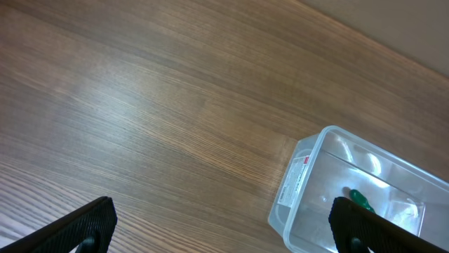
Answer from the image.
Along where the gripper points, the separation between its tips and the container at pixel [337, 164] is 28.3 cm.
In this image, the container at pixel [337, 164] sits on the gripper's right.
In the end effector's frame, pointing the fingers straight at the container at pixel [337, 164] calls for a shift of 21.1 cm right and 17.9 cm down.
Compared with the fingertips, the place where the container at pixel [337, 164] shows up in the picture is higher.
